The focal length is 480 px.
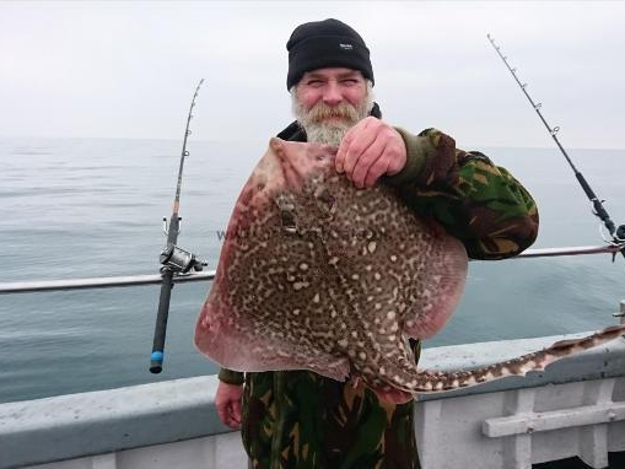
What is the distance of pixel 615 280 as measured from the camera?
13.3 m

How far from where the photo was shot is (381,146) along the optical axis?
1.26 m

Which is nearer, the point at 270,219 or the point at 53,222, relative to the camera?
the point at 270,219

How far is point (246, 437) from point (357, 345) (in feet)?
2.51

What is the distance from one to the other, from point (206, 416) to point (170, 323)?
6725mm

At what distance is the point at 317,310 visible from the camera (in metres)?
1.36

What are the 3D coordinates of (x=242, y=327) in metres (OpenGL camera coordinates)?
(-0.20, -0.27, -1.42)

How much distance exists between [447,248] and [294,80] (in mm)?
1002

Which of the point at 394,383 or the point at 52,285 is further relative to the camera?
the point at 52,285

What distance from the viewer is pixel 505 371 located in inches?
46.1

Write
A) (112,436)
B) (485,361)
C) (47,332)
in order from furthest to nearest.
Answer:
(47,332) > (485,361) > (112,436)

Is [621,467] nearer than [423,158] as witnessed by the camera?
No

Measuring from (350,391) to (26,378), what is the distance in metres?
6.79

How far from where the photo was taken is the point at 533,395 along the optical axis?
332 cm

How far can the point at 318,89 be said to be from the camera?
1922mm

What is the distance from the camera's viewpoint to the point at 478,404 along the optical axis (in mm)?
3240

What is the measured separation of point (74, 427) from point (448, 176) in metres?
2.14

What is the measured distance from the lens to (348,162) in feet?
4.15

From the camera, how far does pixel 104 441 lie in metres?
2.43

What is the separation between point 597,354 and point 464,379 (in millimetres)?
2650

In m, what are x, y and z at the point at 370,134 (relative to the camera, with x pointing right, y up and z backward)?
(0.15, 0.26, -1.25)

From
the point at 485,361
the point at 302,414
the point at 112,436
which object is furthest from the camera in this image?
the point at 485,361

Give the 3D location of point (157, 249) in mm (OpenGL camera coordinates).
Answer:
(-4590, -454, -14523)
